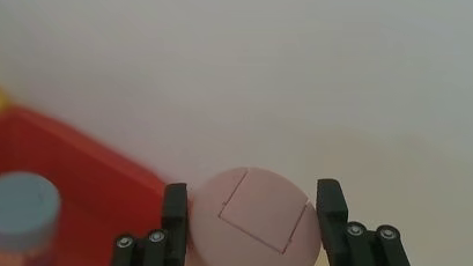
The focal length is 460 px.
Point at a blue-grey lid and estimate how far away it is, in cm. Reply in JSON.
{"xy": [16, 206], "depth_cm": 27.7}
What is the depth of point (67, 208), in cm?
37.2
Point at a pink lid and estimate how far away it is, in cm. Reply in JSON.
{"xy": [256, 241], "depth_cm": 15.6}
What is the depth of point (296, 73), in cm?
28.9
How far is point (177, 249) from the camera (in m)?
0.14
